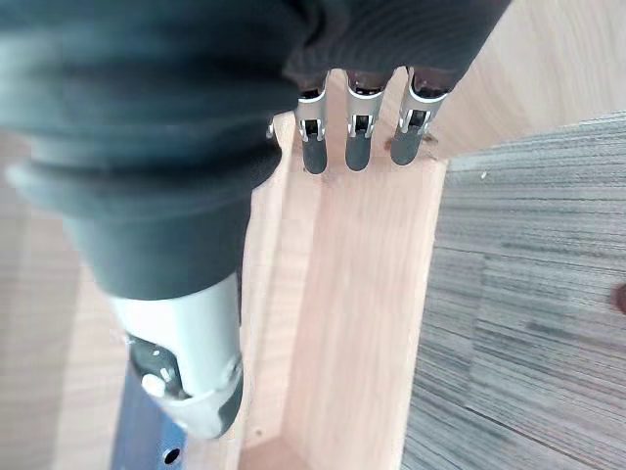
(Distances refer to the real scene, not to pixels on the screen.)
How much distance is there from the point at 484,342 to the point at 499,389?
3.50 inches

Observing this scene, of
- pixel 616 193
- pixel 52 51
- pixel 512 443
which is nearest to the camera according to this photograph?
pixel 52 51

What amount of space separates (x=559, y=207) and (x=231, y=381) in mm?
562

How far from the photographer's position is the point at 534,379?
0.504 m

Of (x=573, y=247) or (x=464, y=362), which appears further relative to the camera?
(x=464, y=362)

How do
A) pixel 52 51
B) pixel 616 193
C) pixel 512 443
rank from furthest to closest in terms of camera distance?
1. pixel 512 443
2. pixel 616 193
3. pixel 52 51

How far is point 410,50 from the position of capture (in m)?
0.072

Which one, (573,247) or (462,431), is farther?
(462,431)

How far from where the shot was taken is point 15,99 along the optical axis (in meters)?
0.044

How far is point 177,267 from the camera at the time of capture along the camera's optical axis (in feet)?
0.203

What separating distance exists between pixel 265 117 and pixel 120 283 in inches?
1.72

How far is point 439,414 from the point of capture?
2.035 ft

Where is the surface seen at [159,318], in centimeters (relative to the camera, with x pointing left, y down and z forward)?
(3.0, 1.5, 6.7)

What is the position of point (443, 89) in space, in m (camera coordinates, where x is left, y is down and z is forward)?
(-0.053, -0.059, 0.114)

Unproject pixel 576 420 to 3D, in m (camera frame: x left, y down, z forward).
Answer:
(-0.430, 0.263, 0.471)

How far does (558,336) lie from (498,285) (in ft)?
0.347

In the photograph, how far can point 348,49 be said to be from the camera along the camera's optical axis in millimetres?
67

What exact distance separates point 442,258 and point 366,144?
0.469m

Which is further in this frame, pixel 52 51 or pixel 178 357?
pixel 178 357

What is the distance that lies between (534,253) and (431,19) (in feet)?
1.735

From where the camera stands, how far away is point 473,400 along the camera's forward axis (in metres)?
0.593

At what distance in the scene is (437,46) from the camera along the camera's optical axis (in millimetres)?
72

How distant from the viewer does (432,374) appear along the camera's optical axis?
2.126ft
